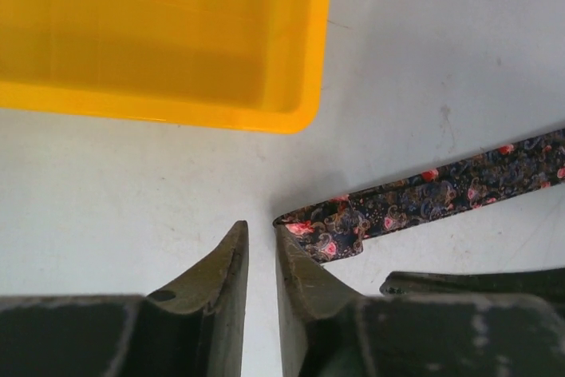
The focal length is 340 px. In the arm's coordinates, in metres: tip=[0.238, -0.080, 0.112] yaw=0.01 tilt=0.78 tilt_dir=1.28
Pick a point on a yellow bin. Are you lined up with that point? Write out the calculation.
Yellow bin: at (211, 63)
Going straight down, the gripper lands at: (219, 197)
Error right in the picture ≈ -0.004 m
Error up in the picture ≈ 0.092 m
Picture right, in the arm's axes = (cos(yaw), sin(yaw)) = (cos(0.01), sin(0.01)) = (1.000, 0.010)
Picture up, in the arm's axes = (-sin(yaw), cos(yaw)) = (-0.010, 1.000)
Move = error right · picture right + error up · picture up = -0.004 · (1.000, 0.010) + 0.092 · (-0.010, 1.000) = (-0.005, 0.092) m
New position = tip + move = (0.238, -0.080) + (-0.005, 0.092) = (0.233, 0.012) m
Distance to move = √((-0.005)² + 0.092²) = 0.092 m
Lined up (within 0.02 m)? 0.092 ≥ 0.02, so no
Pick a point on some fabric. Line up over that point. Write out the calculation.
Fabric: at (549, 160)
Going straight down, the gripper lands at: (219, 197)
Error right in the picture ≈ 0.315 m
Error up in the picture ≈ 0.021 m
Picture right, in the arm's axes = (cos(yaw), sin(yaw)) = (cos(0.01), sin(0.01)) = (1.000, 0.010)
Picture up, in the arm's axes = (-sin(yaw), cos(yaw)) = (-0.010, 1.000)
Move = error right · picture right + error up · picture up = 0.315 · (1.000, 0.010) + 0.021 · (-0.010, 1.000) = (0.315, 0.024) m
New position = tip + move = (0.238, -0.080) + (0.315, 0.024) = (0.553, -0.056) m
Distance to move = √(0.315² + 0.024²) = 0.316 m
Lined up to begin with (within 0.02 m)? 0.316 ≥ 0.02, so no
